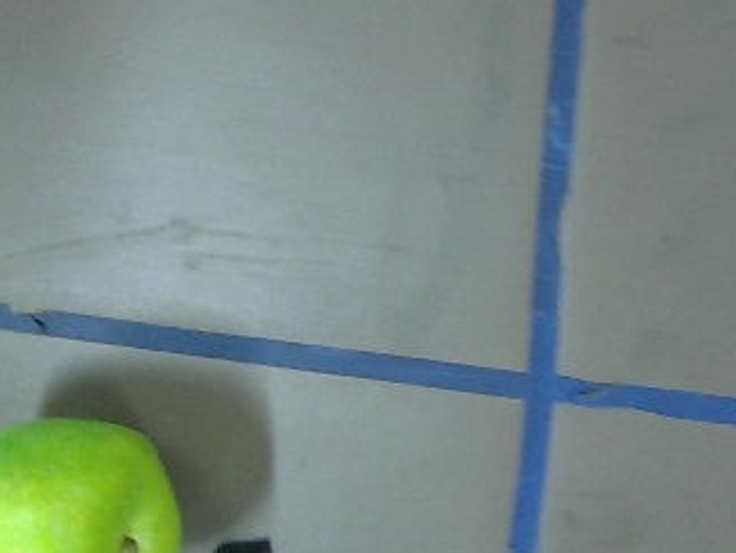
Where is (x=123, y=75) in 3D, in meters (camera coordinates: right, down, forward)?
(-0.081, -0.067, 0.358)

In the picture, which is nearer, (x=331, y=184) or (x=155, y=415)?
(x=331, y=184)

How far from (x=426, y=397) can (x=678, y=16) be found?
0.503 feet

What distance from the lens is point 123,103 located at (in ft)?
1.185

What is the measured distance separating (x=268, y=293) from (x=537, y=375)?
3.79 inches

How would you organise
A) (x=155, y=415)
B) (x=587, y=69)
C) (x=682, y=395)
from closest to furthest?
(x=587, y=69) → (x=682, y=395) → (x=155, y=415)

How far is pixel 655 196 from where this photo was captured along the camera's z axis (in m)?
0.327

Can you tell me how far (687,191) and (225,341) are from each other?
167 millimetres

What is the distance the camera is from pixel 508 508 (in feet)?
1.228

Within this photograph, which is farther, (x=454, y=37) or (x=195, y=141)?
(x=195, y=141)

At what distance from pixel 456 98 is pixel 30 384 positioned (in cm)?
19.1

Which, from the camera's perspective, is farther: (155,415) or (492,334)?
(155,415)

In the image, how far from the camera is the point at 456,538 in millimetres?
383

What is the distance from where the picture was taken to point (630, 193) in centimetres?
32.9

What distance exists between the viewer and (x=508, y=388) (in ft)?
1.181

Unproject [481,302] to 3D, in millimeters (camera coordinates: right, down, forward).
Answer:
(38, 9, 353)

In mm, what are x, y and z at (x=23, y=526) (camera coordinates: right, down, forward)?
(-104, 76, 348)

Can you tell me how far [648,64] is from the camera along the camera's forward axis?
1.033 ft

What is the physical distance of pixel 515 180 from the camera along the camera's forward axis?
1.105 feet

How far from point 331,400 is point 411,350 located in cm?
3.5

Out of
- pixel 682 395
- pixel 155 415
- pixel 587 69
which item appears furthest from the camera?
pixel 155 415

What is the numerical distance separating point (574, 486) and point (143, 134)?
0.620 feet

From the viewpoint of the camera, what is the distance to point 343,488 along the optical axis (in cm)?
38.8
